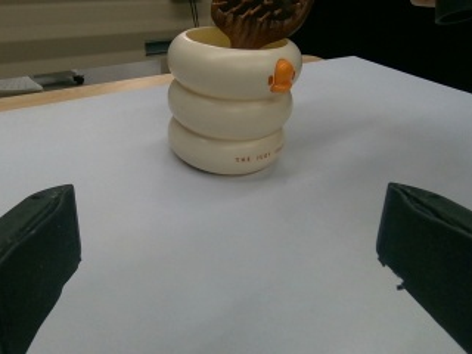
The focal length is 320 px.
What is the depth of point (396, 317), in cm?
16.7
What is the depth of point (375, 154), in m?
0.305
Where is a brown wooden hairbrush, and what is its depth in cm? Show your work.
Position in the image: (257, 22)
Edges: (216, 24), (301, 24)
Size in pixels = 301 - 216 = 85 px
Physical size ≈ 6.7 cm
Distance from the camera = focal length · physical size / size in pixels = 320 · 6.7 / 85 = 25.2 cm
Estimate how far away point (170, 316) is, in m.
0.163
